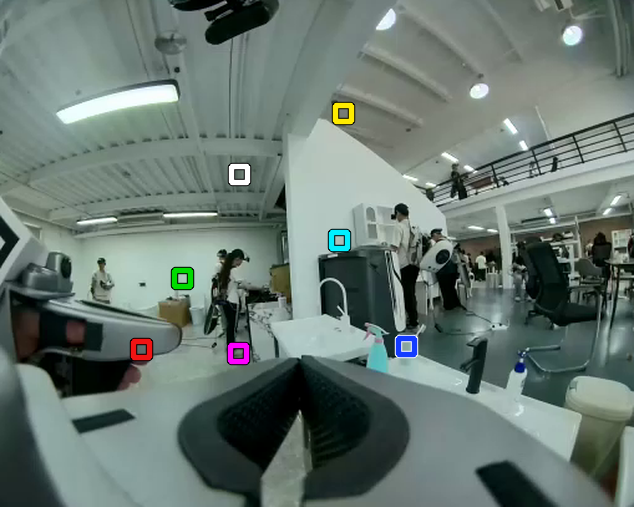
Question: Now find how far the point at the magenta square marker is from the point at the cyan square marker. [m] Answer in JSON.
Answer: {"value_m": 2.20}

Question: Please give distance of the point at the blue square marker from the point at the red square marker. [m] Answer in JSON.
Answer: {"value_m": 0.82}

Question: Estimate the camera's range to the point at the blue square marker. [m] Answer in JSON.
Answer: {"value_m": 0.67}

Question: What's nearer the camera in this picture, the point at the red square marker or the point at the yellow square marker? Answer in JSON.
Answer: {"value": "point at the red square marker"}

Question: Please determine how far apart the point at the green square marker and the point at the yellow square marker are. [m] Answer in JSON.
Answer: {"value_m": 6.57}

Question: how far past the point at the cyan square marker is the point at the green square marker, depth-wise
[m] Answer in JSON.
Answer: {"value_m": 1.32}

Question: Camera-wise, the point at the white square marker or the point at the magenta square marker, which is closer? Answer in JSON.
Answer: {"value": "point at the magenta square marker"}

